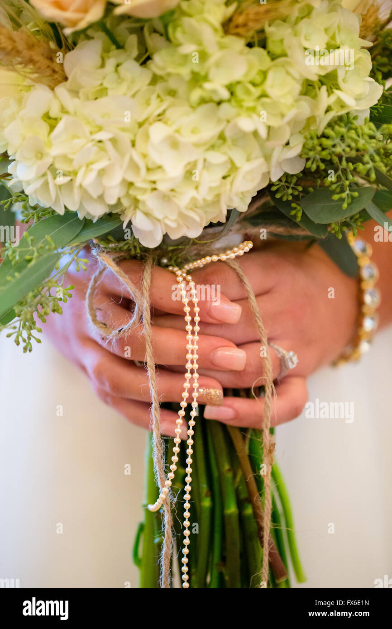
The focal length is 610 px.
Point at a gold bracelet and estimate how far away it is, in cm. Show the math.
Pixel: (364, 301)
Endpoints: (358, 359), (367, 243)
Apparent span = sqrt((367 - 358)^2 + (359 - 243)^2) = 116 px
True span: about 7.2 cm
Distance from the camera = focal length * true span / apparent span = 610 * 7.2 / 116 = 37.9 cm
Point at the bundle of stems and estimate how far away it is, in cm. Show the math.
Pixel: (221, 514)
Endpoints: (200, 406), (234, 587)
Apparent span = sqrt((234 - 200)^2 + (587 - 406)^2) = 184 px
True span: about 9.9 cm
Distance from the camera = focal length * true span / apparent span = 610 * 9.9 / 184 = 32.8 cm
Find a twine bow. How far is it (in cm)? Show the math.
Pixel: (154, 409)
Endpoints: (146, 258), (265, 582)
Apparent span = sqrt((265 - 146)^2 + (582 - 258)^2) = 345 px
True span: about 16.9 cm
Distance from the camera = focal length * true span / apparent span = 610 * 16.9 / 345 = 29.9 cm
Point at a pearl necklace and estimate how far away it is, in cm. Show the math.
Pixel: (185, 393)
Endpoints: (182, 585), (203, 258)
Apparent span = sqrt((203 - 182)^2 + (585 - 258)^2) = 328 px
True span: about 16.1 cm
Distance from the camera = focal length * true span / apparent span = 610 * 16.1 / 328 = 29.9 cm
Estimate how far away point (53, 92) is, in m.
0.250
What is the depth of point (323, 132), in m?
0.256
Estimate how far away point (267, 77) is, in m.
0.236
